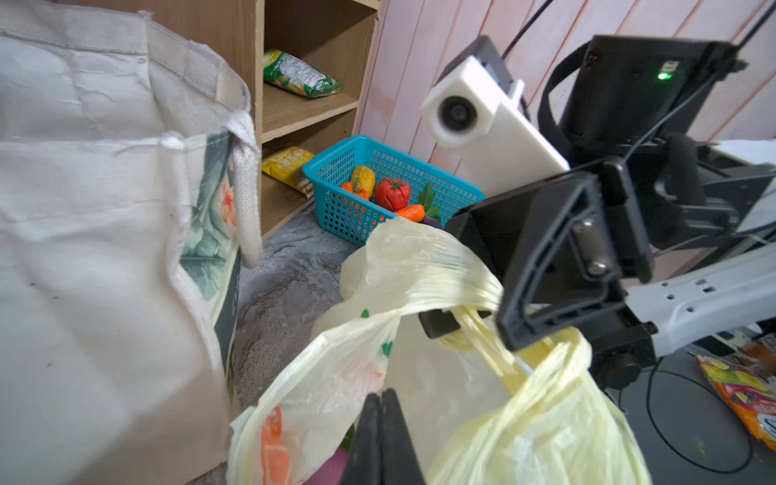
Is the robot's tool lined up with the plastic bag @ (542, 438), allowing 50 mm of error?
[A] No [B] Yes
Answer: [A]
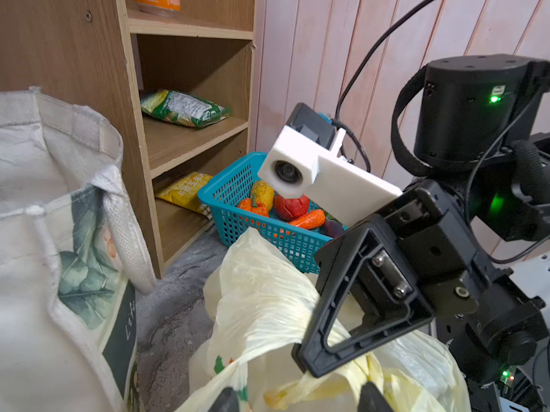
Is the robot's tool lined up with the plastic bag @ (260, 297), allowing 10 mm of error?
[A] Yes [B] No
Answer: [B]
